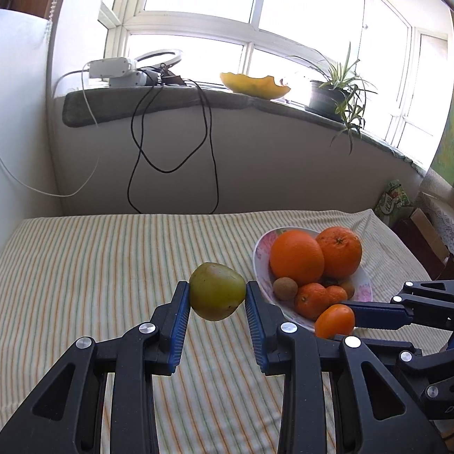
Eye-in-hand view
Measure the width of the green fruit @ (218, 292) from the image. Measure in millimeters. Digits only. 31
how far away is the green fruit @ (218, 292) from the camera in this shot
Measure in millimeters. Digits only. 104
